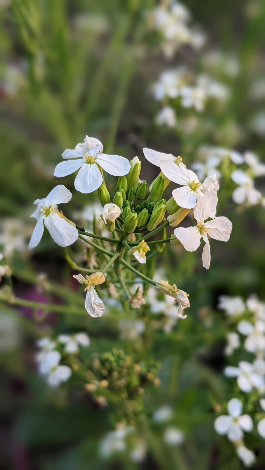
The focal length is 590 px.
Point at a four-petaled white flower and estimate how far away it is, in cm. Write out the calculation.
Location: (203, 228)
Edges: (202, 265), (216, 192)
Size in the image = √((216 − 202)² + (265 − 192)²) = 74 px
True size ≈ 2.2 cm
Depth = focal length × true size / size in the image = 590 × 2.2 / 74 = 17.5 cm
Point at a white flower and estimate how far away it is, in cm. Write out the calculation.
Location: (90, 164)
Edges: (56, 167), (129, 163)
Size in the image = √((129 − 56)² + (167 − 163)²) = 73 px
True size ≈ 2.3 cm
Depth = focal length × true size / size in the image = 590 × 2.3 / 73 = 18.6 cm
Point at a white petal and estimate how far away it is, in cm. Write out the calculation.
Location: (114, 164)
Edges: (95, 158), (129, 169)
Size in the image = √((129 − 95)² + (169 − 158)²) = 36 px
True size ≈ 1.1 cm
Depth = focal length × true size / size in the image = 590 × 1.1 / 36 = 18.0 cm
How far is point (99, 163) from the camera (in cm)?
18.0
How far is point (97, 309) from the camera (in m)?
0.172
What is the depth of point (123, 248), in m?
0.188
